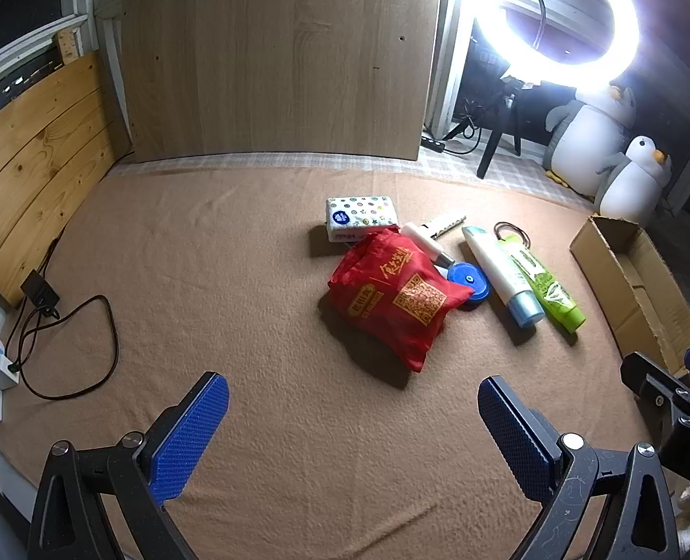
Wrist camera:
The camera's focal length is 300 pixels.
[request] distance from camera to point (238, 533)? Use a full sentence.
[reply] Point (238, 533) has a depth from the camera of 6.5 in.
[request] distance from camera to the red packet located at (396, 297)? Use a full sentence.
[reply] The red packet located at (396, 297) has a depth from the camera of 9.9 in.
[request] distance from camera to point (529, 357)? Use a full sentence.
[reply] Point (529, 357) has a depth from the camera of 10.4 in.
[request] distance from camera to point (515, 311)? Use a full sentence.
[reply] Point (515, 311) has a depth from the camera of 10.9 in.
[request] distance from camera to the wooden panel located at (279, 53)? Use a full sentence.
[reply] The wooden panel located at (279, 53) has a depth from the camera of 14.3 in.
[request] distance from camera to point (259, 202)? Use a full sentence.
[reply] Point (259, 202) has a depth from the camera of 15.5 in.
